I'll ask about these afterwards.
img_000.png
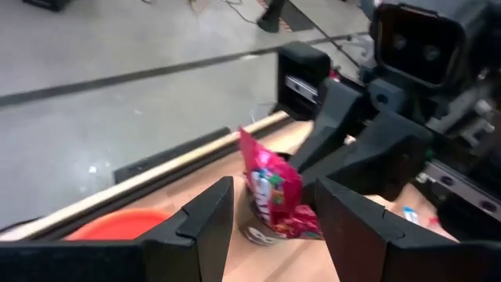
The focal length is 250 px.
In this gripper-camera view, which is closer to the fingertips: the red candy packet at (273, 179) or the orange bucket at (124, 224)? the red candy packet
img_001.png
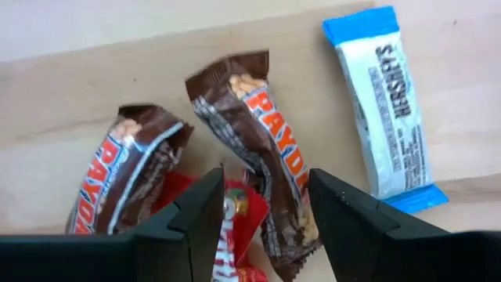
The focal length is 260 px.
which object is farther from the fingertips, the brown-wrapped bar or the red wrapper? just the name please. the brown-wrapped bar
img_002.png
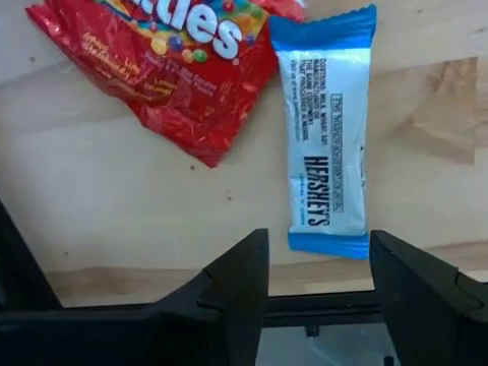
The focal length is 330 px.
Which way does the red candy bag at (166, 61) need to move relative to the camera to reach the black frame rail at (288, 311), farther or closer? farther
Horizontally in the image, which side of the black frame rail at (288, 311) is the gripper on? right
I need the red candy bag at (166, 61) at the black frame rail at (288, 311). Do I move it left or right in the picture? right
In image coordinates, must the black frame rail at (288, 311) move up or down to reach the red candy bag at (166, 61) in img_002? up
